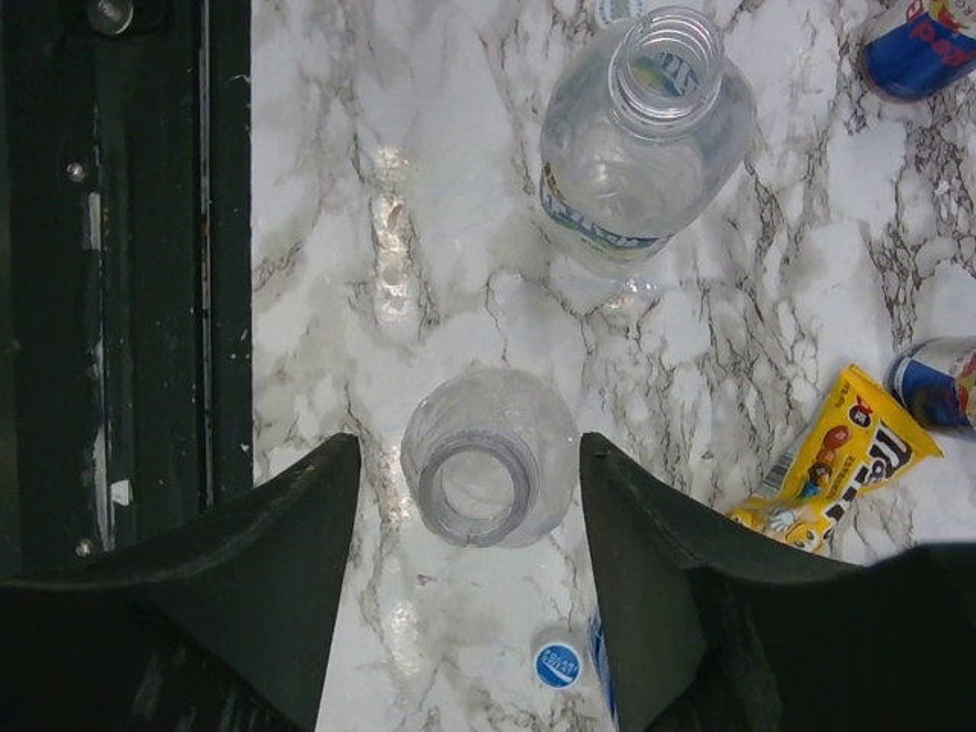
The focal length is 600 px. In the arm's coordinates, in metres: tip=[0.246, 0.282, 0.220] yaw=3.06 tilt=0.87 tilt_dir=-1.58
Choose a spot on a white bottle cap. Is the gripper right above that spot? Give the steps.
White bottle cap: pixel (557, 651)
Going straight down, the gripper lands at: (468, 447)
Error right in the picture ~ 0.025 m
Error up in the picture ~ -0.143 m
Picture right, in the arm's axes = (cos(yaw), sin(yaw)) = (cos(3.06), sin(3.06)) = (-0.997, 0.082)
Picture up, in the arm's axes = (-sin(yaw), cos(yaw)) = (-0.082, -0.997)
Move = error right * picture right + error up * picture up = 0.025 * (-0.997, 0.082) + (-0.143) * (-0.082, -0.997) = (-0.013, 0.145) m
Target = tip + move = (0.246, 0.282) + (-0.013, 0.145) = (0.233, 0.427) m
Distance to move = sqrt((-0.013)**2 + 0.145**2) = 0.146 m
Lined up (within 0.02 m)? 0.146 >= 0.02, so no
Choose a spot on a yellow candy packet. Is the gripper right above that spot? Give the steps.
Yellow candy packet: pixel (862, 443)
Going straight down, the gripper lands at: (468, 447)
Error right in the picture ~ 0.182 m
Error up in the picture ~ -0.021 m
Picture right, in the arm's axes = (cos(yaw), sin(yaw)) = (cos(3.06), sin(3.06)) = (-0.997, 0.082)
Picture up, in the arm's axes = (-sin(yaw), cos(yaw)) = (-0.082, -0.997)
Move = error right * picture right + error up * picture up = 0.182 * (-0.997, 0.082) + (-0.021) * (-0.082, -0.997) = (-0.180, 0.036) m
Target = tip + move = (0.246, 0.282) + (-0.180, 0.036) = (0.066, 0.318) m
Distance to move = sqrt((-0.180)**2 + 0.036**2) = 0.184 m
Lined up (within 0.02 m)? 0.184 >= 0.02, so no
